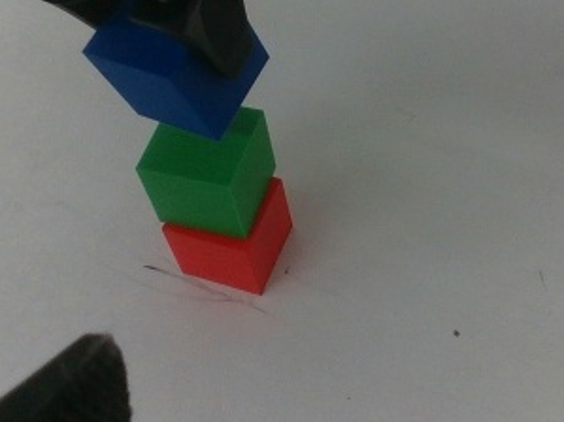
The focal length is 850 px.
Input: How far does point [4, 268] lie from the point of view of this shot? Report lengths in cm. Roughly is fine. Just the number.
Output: 52
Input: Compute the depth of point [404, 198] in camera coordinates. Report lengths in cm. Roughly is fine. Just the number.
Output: 51
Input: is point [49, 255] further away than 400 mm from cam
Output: yes
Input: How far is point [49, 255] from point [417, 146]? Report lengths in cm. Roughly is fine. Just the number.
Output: 23
